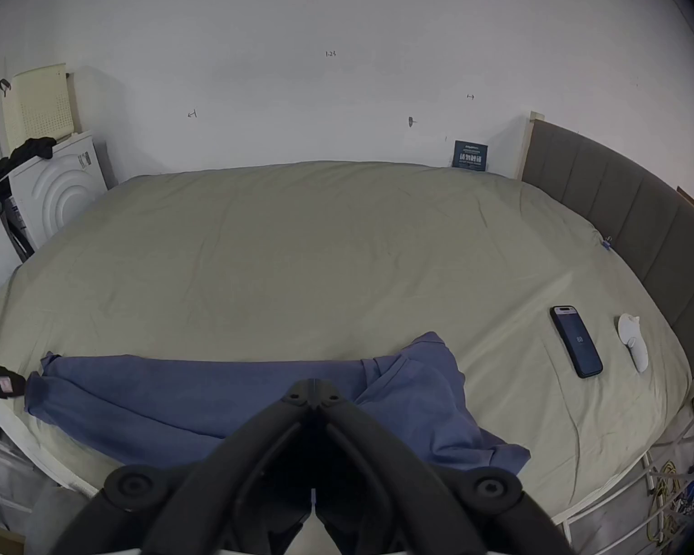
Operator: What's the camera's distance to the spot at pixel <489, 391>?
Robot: 11.3 inches
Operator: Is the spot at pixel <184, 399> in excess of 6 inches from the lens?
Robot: yes
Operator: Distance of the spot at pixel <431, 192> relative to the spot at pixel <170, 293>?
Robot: 29.4 inches
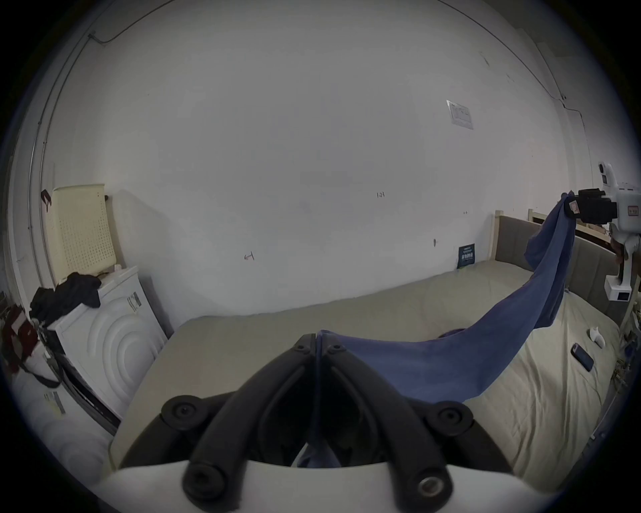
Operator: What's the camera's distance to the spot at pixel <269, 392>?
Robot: 2.3 inches
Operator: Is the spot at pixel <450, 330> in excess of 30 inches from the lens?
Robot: no
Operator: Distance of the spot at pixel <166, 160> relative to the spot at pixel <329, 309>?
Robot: 41.6 inches
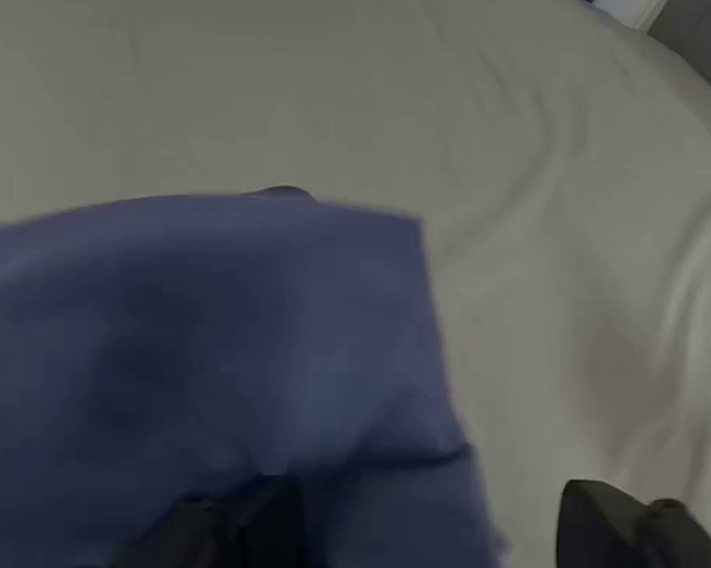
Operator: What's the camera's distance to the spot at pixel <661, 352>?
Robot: 9.6 inches
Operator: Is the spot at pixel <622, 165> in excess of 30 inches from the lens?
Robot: no
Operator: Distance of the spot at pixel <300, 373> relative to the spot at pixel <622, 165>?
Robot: 15.7 inches
